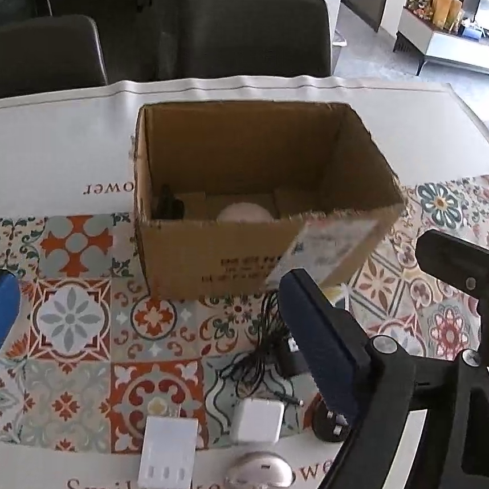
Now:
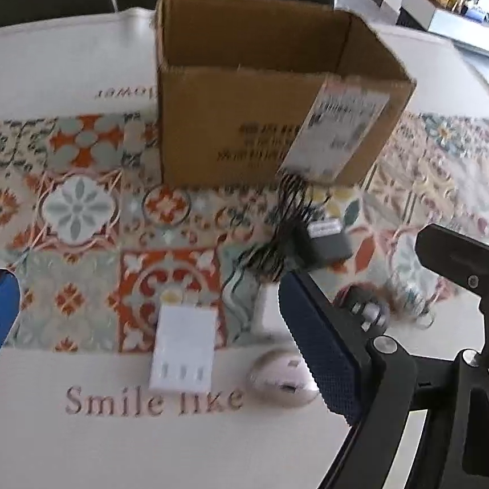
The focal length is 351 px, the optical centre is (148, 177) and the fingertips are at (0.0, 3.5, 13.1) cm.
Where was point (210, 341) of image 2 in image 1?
[192, 444]
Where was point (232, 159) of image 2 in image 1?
[215, 281]
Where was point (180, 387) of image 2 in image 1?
[165, 485]
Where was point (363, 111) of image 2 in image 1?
[348, 236]
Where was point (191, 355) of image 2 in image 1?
[174, 457]
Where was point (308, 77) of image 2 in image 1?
[289, 220]
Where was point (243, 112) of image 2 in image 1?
[224, 250]
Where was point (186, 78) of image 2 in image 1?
[163, 231]
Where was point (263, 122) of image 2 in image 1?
[244, 256]
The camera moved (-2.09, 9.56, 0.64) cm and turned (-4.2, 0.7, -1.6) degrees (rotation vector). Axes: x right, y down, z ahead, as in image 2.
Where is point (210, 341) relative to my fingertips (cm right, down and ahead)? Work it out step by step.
Same point in image 1: (192, 444)
Lens distortion: too large to triangulate
Depth by eye ≈ 26.3 cm
Right of the camera ≈ 5.1 cm
Down from the camera ≈ 13.4 cm
From the fingertips = (right, down, depth) - fingertips = (5.1, 13.4, 26.3) - (0.0, 3.5, 13.1) = (5.1, 9.9, 13.2) cm
Would closing now pinch that exact spot? no
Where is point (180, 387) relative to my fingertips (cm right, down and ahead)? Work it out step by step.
Same point in image 1: (165, 485)
Lens distortion: too large to triangulate
Depth by eye ≈ 24.0 cm
Right of the camera ≈ 2.5 cm
Down from the camera ≈ 16.5 cm
From the fingertips = (right, down, depth) - fingertips = (2.5, 16.5, 24.0) - (0.0, 3.5, 13.1) = (2.5, 13.0, 10.9) cm
Would closing now pinch that exact spot? no
